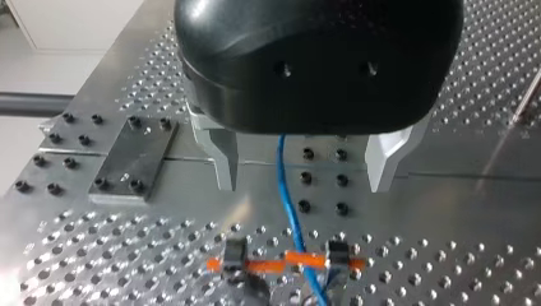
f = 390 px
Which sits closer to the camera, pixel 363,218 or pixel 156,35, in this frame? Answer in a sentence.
That's pixel 363,218.
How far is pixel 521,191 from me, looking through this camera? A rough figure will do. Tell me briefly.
Depth: 12 inches.
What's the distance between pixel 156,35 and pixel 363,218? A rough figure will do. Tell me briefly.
Around 14 inches, point to point.
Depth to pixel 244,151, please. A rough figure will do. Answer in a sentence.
Its depth is about 14 inches.
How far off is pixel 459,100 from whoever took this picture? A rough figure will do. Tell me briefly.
Somewhere near 16 inches.
